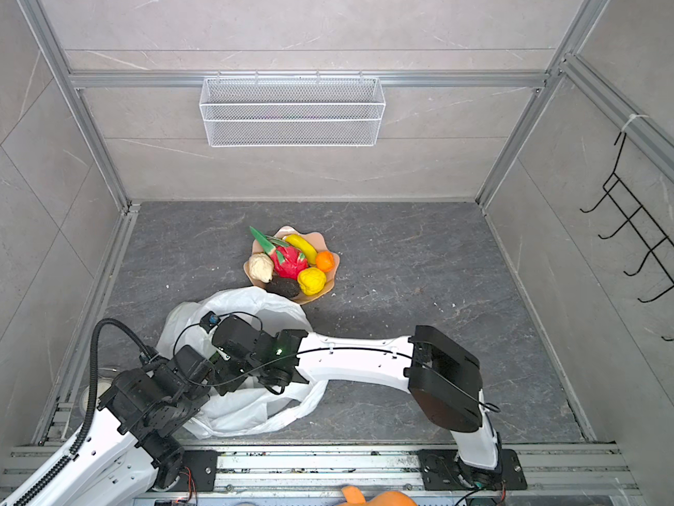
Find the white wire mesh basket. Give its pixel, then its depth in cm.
(340, 116), 89.7 cm
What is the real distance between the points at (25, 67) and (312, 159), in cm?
73.3
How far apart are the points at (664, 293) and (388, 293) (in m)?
0.529
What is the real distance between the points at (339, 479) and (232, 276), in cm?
54.1
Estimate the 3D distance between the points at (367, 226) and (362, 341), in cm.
66.0
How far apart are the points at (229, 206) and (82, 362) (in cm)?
59.1
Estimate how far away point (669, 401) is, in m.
0.677
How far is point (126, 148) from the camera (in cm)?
111.0
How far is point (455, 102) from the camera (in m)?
0.994
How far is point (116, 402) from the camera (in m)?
0.510
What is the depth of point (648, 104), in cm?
71.8
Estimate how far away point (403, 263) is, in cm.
107.6
